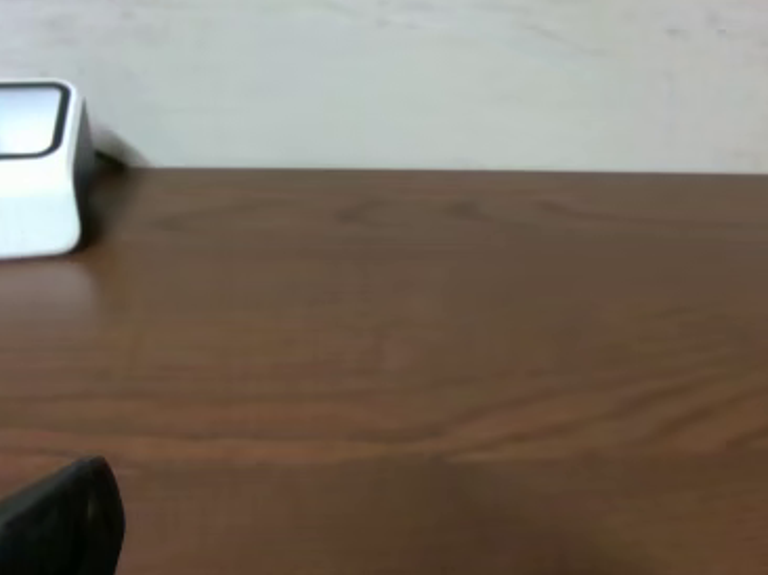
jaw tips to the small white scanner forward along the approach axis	0.34 m.
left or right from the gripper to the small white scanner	Left.
